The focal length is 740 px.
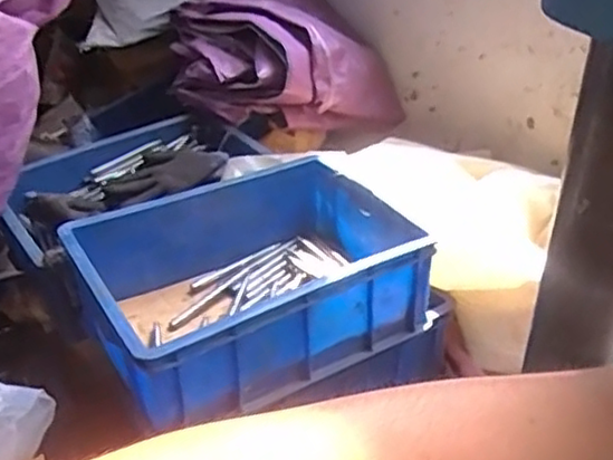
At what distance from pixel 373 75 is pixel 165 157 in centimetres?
43.4

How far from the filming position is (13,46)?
0.862 meters

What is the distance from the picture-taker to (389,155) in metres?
1.195

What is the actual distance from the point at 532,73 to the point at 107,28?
83.4 cm

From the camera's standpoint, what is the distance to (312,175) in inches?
41.56

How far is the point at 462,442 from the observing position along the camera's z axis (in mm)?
262

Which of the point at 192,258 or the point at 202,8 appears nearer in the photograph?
the point at 192,258

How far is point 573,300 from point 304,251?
595 millimetres

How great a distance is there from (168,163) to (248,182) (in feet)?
0.637

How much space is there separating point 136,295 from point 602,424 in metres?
0.824

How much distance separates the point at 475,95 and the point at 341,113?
0.789ft

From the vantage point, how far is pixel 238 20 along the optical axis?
4.146 ft

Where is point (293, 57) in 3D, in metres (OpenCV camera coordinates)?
(-0.021, -0.272, 1.156)

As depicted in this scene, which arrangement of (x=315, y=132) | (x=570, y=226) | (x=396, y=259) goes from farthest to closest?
(x=315, y=132) → (x=396, y=259) → (x=570, y=226)

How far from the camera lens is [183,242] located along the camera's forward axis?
1.015 m

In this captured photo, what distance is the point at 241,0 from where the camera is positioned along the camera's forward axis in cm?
132.4

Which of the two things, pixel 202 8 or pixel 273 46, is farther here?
pixel 202 8

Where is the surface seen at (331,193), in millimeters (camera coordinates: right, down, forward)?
(35, -52, 1058)

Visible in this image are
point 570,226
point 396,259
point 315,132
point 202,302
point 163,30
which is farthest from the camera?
point 163,30

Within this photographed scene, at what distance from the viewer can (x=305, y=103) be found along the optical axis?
48.69 inches

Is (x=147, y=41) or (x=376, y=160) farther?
(x=147, y=41)

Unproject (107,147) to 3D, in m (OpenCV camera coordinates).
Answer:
(-0.332, -0.137, 1.235)

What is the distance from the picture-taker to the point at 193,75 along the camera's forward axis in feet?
4.179
